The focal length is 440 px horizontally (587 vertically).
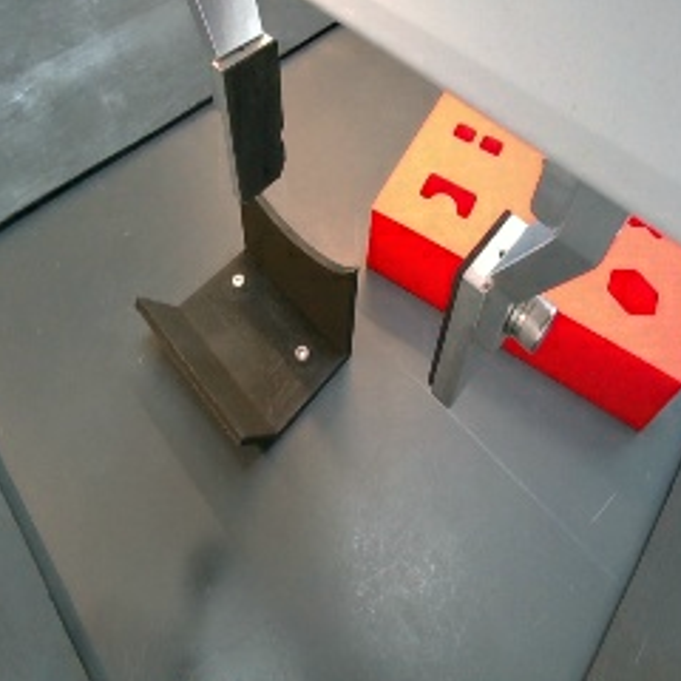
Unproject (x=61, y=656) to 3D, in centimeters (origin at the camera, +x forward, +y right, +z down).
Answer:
(22.7, -14.9, 12.7)

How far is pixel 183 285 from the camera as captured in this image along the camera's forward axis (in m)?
0.368

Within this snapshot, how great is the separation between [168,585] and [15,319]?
217 mm

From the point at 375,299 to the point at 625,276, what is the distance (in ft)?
0.609

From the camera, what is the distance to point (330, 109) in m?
0.491

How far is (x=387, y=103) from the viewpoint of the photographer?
50.0cm

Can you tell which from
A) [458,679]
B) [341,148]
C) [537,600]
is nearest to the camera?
[458,679]

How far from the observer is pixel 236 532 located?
278 mm

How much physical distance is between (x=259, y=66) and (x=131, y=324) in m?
0.250

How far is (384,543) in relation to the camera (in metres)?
0.280

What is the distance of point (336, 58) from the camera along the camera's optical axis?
0.539m

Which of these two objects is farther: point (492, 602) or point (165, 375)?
point (165, 375)

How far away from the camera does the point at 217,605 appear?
0.847ft

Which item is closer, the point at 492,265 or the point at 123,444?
the point at 492,265

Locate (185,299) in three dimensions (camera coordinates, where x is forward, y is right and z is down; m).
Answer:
(0.353, -0.125, -0.025)

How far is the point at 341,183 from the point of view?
43.6 centimetres

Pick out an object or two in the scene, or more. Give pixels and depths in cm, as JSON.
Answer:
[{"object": "red board", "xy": [503, 168], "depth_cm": 37.6}, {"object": "floor", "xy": [395, 583], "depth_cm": 27.0}]

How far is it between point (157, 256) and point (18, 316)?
0.114m
